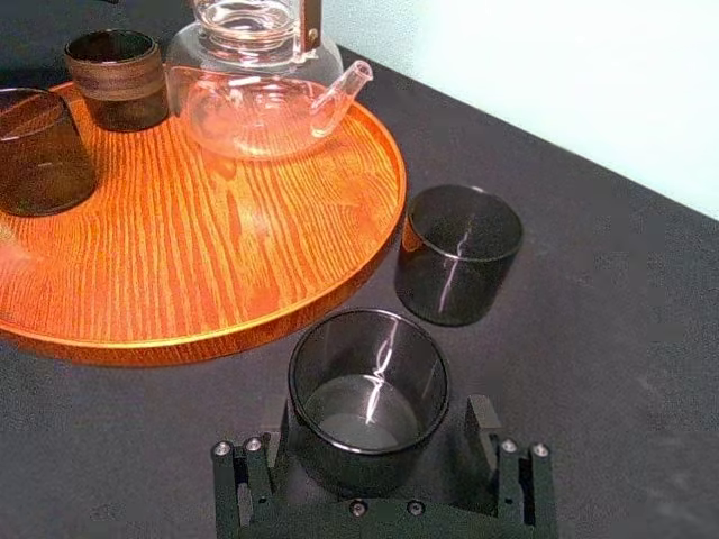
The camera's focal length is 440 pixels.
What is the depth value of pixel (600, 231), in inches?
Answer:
Approximately 13.3 inches.
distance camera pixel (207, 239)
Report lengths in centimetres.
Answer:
The depth is 29.9 centimetres.
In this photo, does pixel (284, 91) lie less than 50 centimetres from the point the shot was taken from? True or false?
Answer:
True.
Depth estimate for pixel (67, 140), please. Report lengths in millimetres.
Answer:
288 millimetres from the camera.
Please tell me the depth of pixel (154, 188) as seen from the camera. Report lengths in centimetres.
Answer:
I'd say 33.0 centimetres.
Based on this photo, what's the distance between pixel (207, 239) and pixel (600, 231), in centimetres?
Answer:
About 29.1 centimetres, straight-line.
